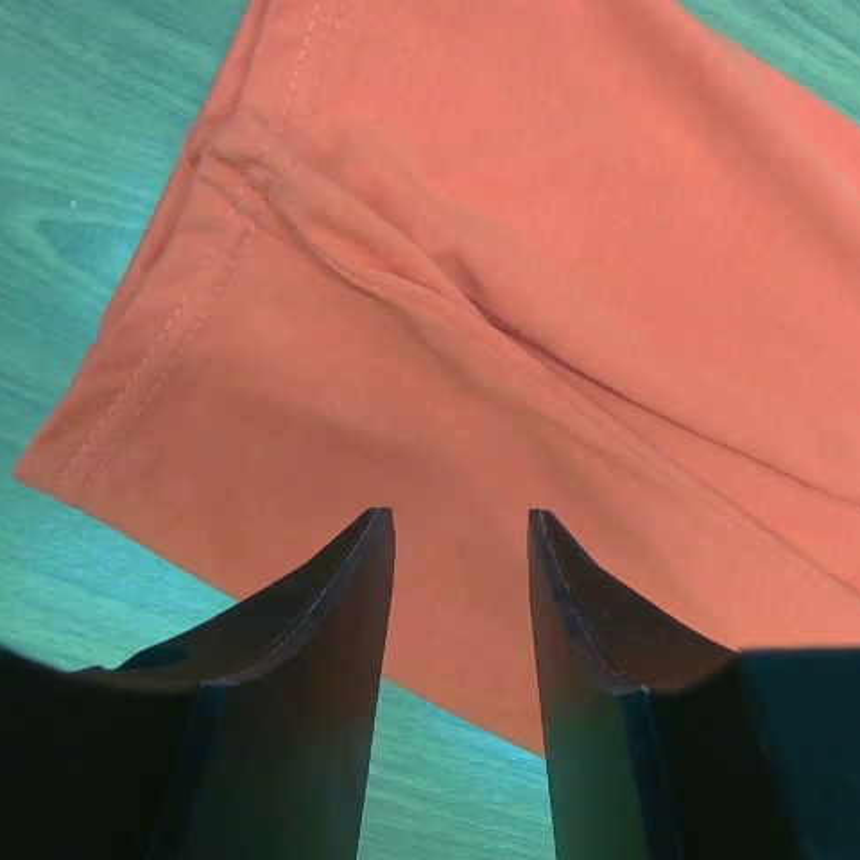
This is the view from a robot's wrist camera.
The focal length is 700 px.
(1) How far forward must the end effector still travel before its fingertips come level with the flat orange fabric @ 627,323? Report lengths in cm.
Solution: The flat orange fabric @ 627,323 is 8.2 centimetres ahead.
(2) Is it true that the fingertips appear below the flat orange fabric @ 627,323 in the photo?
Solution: Yes.
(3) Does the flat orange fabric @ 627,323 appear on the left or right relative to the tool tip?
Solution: My answer: right.
